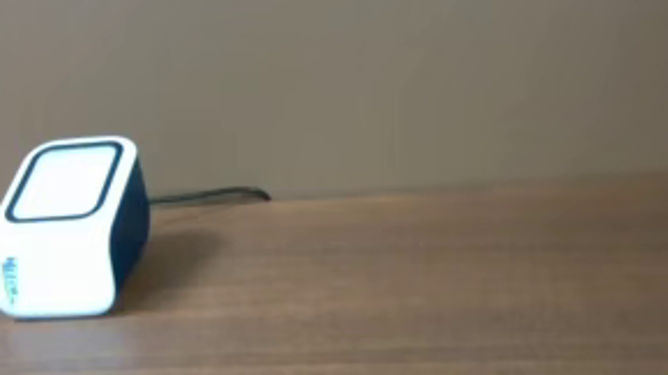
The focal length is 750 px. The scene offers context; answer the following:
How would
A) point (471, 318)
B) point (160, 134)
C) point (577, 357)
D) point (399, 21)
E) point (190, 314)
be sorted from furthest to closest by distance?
point (160, 134)
point (399, 21)
point (190, 314)
point (471, 318)
point (577, 357)

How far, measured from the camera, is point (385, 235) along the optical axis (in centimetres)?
56.6

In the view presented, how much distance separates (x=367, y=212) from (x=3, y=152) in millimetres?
324

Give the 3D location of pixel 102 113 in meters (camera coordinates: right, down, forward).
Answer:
(-0.195, -0.062, 0.633)

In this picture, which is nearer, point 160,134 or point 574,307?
point 574,307

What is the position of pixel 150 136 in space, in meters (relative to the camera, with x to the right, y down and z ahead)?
(-0.156, -0.043, 0.639)

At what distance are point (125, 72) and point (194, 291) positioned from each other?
20.6 cm

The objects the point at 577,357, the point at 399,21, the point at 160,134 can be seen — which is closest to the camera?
the point at 577,357

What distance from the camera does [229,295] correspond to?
0.510 meters

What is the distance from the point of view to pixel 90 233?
1.595 feet

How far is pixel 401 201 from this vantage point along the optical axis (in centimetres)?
62.0

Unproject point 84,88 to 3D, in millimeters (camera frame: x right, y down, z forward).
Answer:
(-208, -82, 625)

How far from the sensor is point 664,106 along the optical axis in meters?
0.596

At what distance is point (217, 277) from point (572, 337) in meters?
0.248

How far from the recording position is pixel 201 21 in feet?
1.951

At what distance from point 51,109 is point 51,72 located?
33 millimetres

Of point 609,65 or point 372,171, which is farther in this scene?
point 372,171

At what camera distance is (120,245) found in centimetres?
51.0

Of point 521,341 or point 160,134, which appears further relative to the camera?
point 160,134

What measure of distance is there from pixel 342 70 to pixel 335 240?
13.8cm

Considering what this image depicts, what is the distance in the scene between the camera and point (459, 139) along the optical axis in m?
0.620

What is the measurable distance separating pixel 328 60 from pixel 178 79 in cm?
12.4

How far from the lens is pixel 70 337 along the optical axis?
1.581 ft
